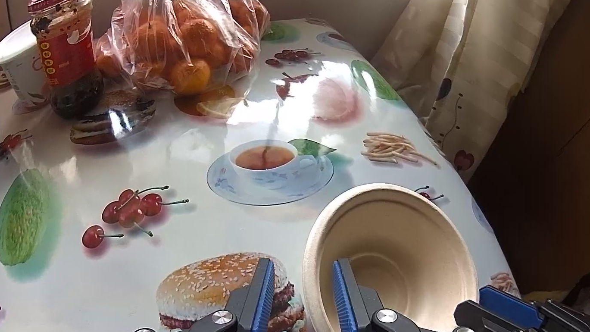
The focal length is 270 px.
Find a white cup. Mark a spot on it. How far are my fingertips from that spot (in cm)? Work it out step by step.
Where the fingertips would meet: pixel (300, 268), depth ≈ 13.1 cm
White cup: pixel (286, 175), depth ≈ 22.2 cm
Ahead = object depth − fingertip depth = 22.2 − 13.1 = 9.1 cm
Right of the fingertips ≈ -1.1 cm
Down from the fingertips ≈ -5.5 cm
Total distance = √(ahead² + right² + down²) = √(9.1² + (-1.1)² + (-5.5)²) = 10.7 cm
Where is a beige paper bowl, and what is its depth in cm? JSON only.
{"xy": [404, 249], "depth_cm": 19.1}
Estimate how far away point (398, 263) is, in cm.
19.5
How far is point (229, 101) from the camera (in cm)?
25.1
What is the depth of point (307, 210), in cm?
20.9
